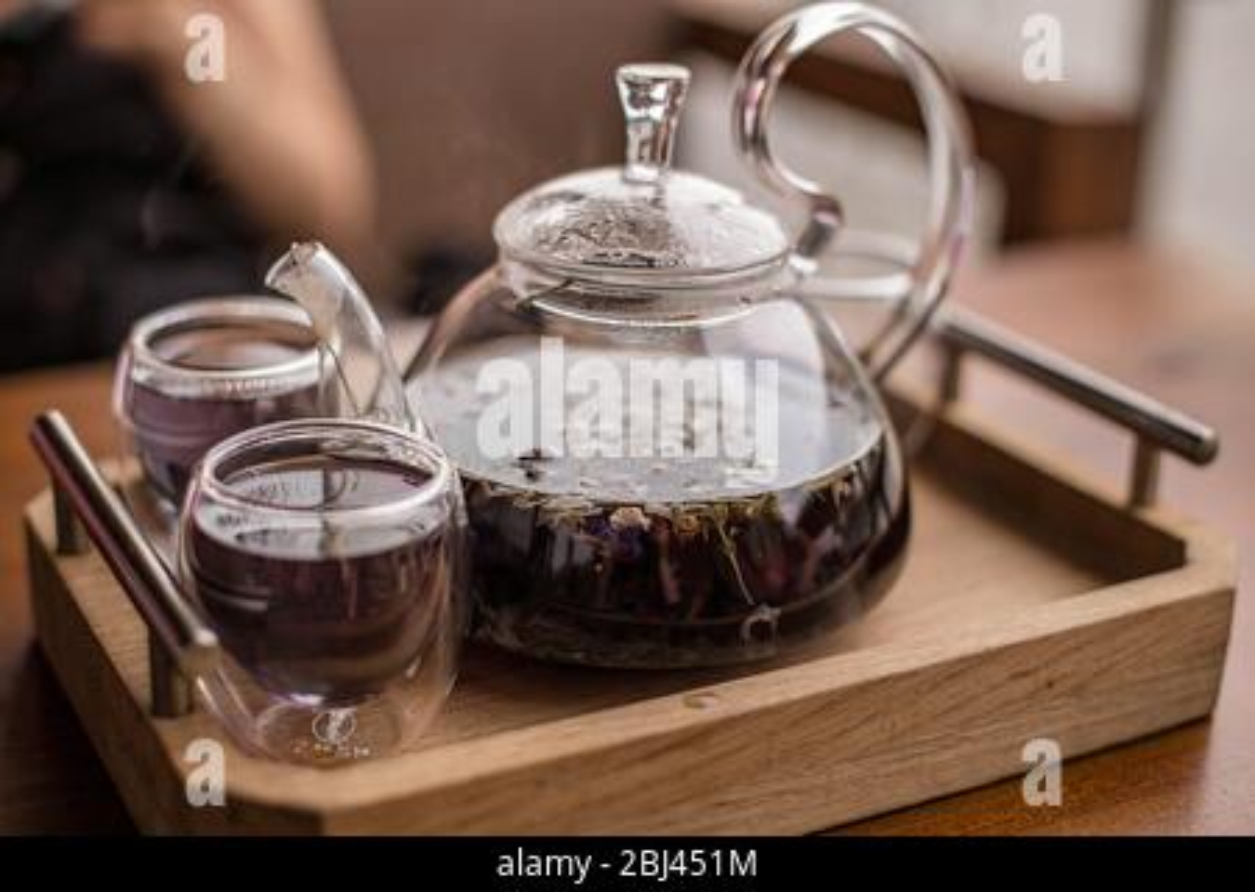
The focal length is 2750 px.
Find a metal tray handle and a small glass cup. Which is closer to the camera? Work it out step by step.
Metal tray handle: at (1077, 391), depth ~ 78.7 cm
Small glass cup: at (327, 586), depth ~ 61.4 cm
Comparison: 61.4 < 78.7
Closer to the camera: small glass cup
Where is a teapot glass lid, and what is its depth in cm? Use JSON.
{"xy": [642, 207], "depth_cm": 69.6}
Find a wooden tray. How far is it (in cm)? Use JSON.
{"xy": [737, 740], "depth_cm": 64.1}
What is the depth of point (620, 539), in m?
0.67
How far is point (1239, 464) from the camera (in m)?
0.91
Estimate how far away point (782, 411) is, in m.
0.72
